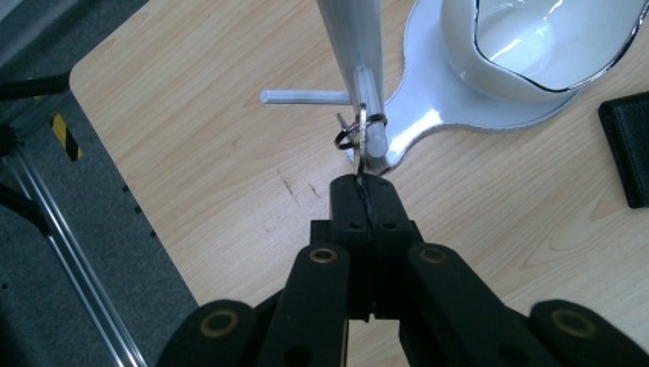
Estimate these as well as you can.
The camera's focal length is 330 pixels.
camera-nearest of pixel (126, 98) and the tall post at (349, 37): the tall post at (349, 37)
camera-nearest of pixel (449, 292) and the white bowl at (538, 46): pixel (449, 292)
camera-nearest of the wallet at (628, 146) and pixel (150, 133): the wallet at (628, 146)
